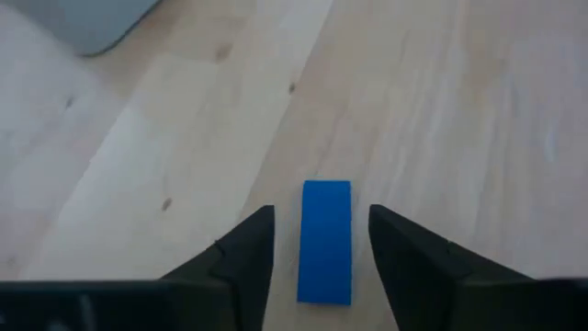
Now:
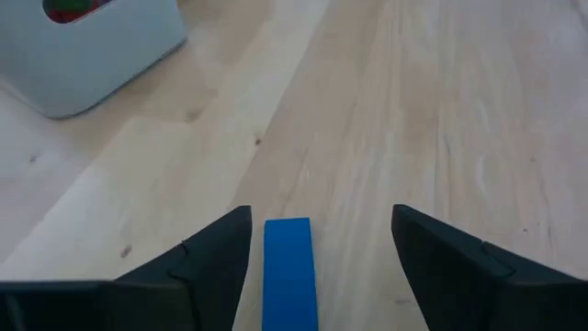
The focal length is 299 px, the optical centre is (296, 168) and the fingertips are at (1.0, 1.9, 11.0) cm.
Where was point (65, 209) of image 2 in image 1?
[106, 158]
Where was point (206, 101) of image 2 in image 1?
[234, 35]
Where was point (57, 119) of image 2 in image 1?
[86, 56]
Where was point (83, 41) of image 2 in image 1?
out of view
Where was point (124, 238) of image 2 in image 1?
[163, 191]
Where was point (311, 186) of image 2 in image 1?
[351, 141]
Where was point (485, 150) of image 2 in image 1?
[562, 106]
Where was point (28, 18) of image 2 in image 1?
out of view
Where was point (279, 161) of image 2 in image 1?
[316, 111]
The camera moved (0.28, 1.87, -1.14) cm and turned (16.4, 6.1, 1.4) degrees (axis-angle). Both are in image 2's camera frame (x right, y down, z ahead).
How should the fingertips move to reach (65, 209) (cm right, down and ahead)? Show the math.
Same point in image 1: (106, 158)
Lens distortion: small
With the camera's turn undone = (106, 158) rotated by (-16.4, -6.1, -1.4) degrees = (50, 254)
Parallax in y = 254 - 209 = 45 px
Pixels from centre = 254 - 168 = 86 px
Depth = (focal length * move down - pixels from centre * move ahead) / parallax = (299 * 1.87 - 86 * (-1.14)) / 45 = (559.13 - (-98.04)) / 45 = 657.17 / 45 = 14.6 cm
Right of the camera = (x - centre x) * depth / focal length = (65 - 296) * 14.6 / 299 = -11.3 cm
Down from the camera = (y - centre y) * depth / focal length = (209 - 168) * 14.6 / 299 = 2.0 cm
From the fingertips = (right, down, depth) - fingertips = (-11.3, 2.0, 14.6) - (1.0, 1.9, 11.0) = (-12.3, 0.1, 3.6) cm
Between the fingers? no
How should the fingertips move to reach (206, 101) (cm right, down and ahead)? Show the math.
Same point in image 1: (234, 35)
Lens distortion: small
With the camera's turn undone = (234, 35) rotated by (-16.4, -6.1, -1.4) degrees = (204, 128)
Parallax in y = 128 - 101 = 27 px
Pixels from centre = 128 - 168 = -40 px
Depth = (focal length * move down - pixels from centre * move ahead) / parallax = (299 * 1.87 - (-40) * (-1.14)) / 27 = (559.13 - 45.6) / 27 = 513.53 / 27 = 19.0 cm
Right of the camera = (x - centre x) * depth / focal length = (206 - 296) * 19.0 / 299 = -5.7 cm
Down from the camera = (y - centre y) * depth / focal length = (101 - 168) * 19.0 / 299 = -4.3 cm
From the fingertips = (right, down, depth) - fingertips = (-5.7, -4.3, 19.0) - (1.0, 1.9, 11.0) = (-6.7, -6.2, 8.0) cm
Between the fingers? no
